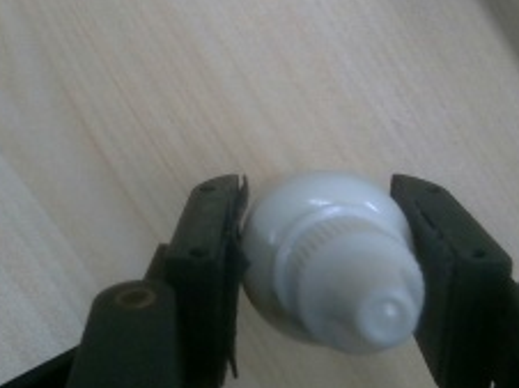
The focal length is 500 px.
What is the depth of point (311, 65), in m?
0.133
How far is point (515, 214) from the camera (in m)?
0.138
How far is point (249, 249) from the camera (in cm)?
8.9
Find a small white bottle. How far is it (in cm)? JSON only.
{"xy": [334, 281], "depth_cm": 7.2}
